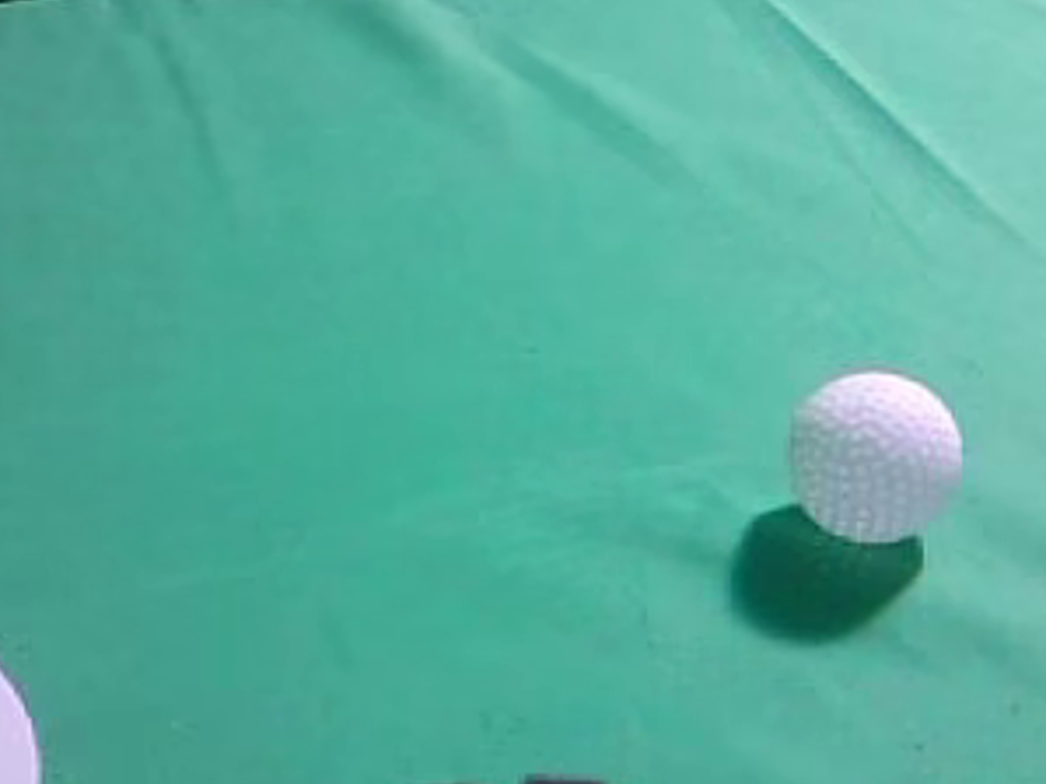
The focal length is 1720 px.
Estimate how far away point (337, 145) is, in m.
0.581
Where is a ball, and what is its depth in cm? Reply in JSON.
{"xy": [872, 435], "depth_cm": 38.5}
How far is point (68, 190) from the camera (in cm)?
56.0
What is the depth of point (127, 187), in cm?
56.1
